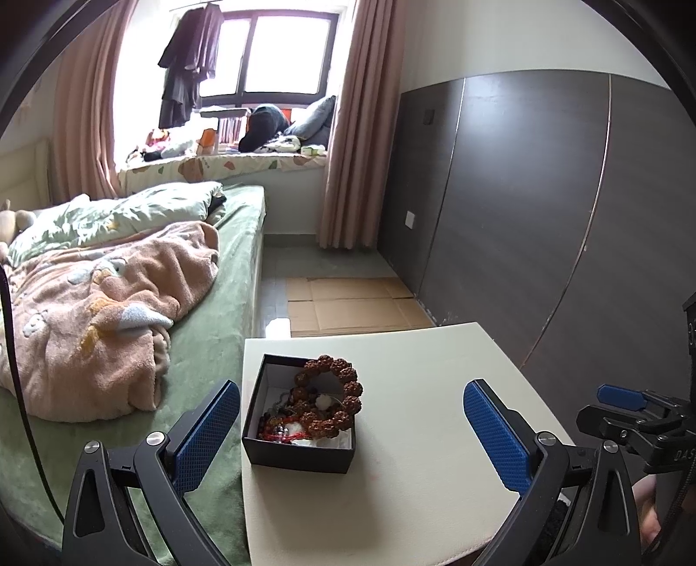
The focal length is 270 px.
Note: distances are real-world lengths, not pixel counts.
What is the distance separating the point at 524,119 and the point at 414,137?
82.4 centimetres

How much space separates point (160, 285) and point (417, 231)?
1271mm

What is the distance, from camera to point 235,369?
34.3 centimetres

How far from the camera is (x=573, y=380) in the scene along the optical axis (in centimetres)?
52.6

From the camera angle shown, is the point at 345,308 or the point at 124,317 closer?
the point at 124,317

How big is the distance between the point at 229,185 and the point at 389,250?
1.140m

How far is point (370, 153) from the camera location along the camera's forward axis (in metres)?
1.493

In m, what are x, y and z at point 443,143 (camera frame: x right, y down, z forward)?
(0.448, -0.763, 1.067)

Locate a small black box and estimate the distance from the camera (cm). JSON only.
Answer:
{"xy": [300, 455], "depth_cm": 21.4}

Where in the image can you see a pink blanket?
(100, 304)

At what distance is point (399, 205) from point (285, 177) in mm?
749

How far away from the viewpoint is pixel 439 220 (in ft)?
3.866

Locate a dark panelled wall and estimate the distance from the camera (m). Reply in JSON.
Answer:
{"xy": [543, 196], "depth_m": 0.609}

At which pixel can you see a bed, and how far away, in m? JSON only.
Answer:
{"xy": [209, 314], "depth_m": 0.428}

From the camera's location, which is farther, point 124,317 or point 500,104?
point 500,104

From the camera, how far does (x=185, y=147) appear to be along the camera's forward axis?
5.347 ft

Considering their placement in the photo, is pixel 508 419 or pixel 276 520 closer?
pixel 508 419

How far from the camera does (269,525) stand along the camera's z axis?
0.176 m

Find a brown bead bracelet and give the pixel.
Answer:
[337, 399]

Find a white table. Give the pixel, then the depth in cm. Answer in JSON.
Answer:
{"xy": [413, 435], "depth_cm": 29.0}

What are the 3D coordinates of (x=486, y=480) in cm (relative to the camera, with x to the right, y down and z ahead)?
(15.9, 20.7, 23.2)

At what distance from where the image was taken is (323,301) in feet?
4.319

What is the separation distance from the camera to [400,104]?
1.398m
